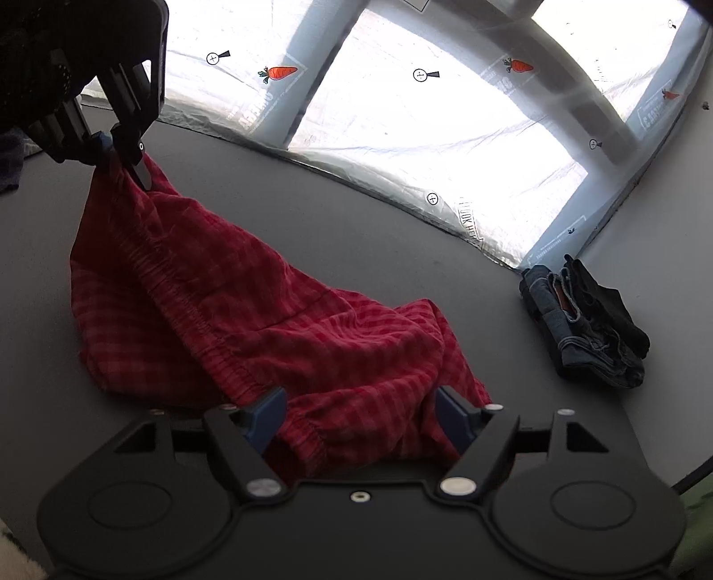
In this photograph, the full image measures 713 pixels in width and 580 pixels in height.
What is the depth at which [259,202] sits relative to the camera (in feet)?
1.436

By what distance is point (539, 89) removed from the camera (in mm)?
521

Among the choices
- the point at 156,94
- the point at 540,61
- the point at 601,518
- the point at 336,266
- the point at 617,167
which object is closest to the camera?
the point at 601,518

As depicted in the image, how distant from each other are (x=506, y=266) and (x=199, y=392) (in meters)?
0.821

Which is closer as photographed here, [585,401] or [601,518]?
[601,518]

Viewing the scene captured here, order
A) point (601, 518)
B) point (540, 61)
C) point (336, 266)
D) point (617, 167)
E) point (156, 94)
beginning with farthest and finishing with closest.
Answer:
1. point (617, 167)
2. point (540, 61)
3. point (336, 266)
4. point (156, 94)
5. point (601, 518)

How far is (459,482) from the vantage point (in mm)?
57

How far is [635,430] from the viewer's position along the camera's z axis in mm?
556

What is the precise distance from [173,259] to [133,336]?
57 mm

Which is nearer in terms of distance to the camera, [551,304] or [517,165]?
[551,304]

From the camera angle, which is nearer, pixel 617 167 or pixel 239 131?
pixel 239 131

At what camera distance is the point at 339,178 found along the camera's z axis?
2.109 ft

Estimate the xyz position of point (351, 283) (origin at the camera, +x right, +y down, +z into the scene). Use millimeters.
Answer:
(-15, -33, 406)

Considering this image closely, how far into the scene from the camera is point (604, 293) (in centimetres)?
58.3

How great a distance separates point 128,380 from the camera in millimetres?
158

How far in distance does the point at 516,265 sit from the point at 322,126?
60.8cm

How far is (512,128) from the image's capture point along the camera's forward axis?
592 mm

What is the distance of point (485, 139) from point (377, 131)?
23.7 cm

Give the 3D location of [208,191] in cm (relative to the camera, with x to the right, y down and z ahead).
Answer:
(-21.1, -16.1, 39.7)

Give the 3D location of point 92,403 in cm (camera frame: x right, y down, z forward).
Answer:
(-17.9, 6.2, 15.9)

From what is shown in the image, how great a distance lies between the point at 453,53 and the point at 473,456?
67.9 centimetres

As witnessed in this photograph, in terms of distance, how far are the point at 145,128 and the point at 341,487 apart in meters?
0.205

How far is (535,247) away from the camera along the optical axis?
2.644 ft
